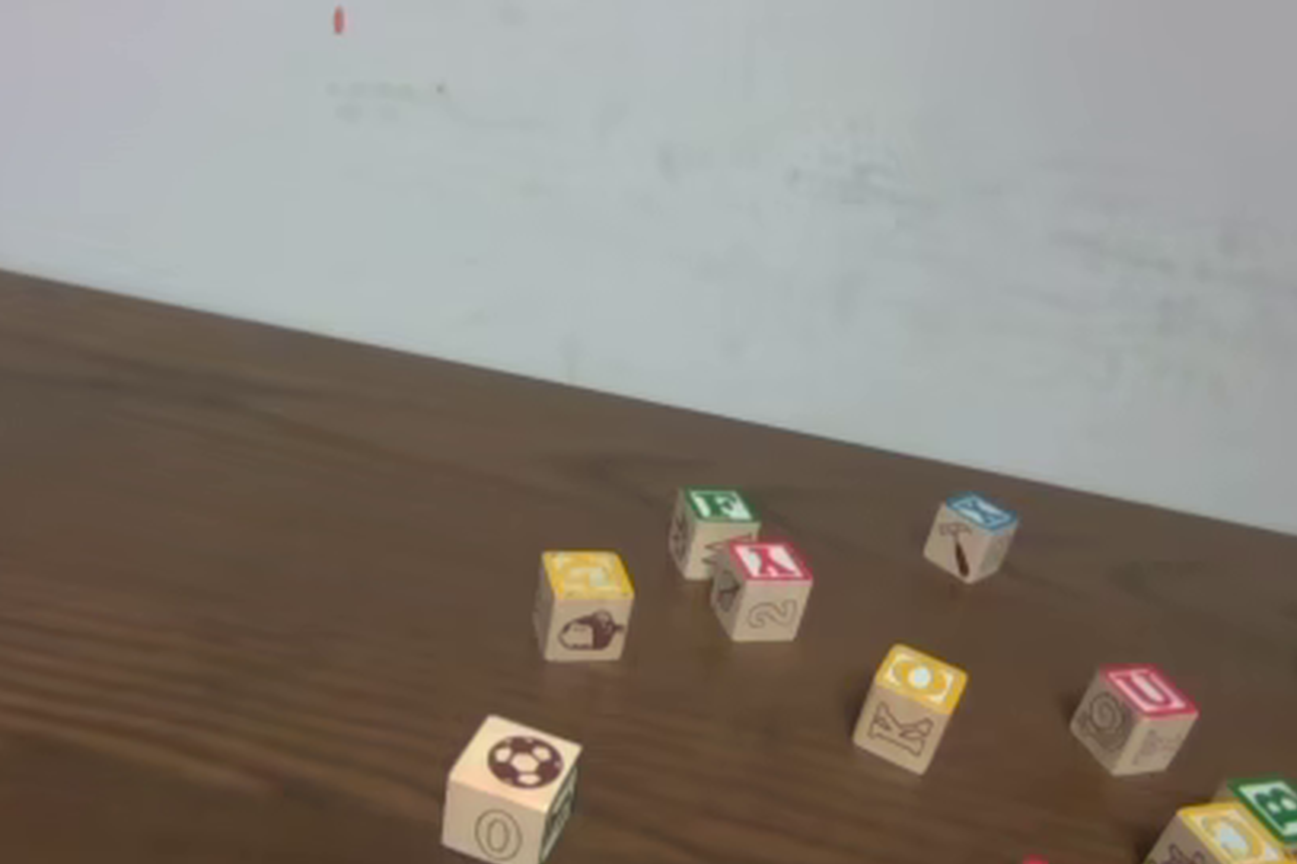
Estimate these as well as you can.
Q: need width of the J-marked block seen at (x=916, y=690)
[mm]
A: Approximately 28 mm.
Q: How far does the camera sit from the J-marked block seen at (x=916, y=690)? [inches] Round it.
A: Estimated at 15 in.
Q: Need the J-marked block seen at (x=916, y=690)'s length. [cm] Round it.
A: Looks like 4 cm.
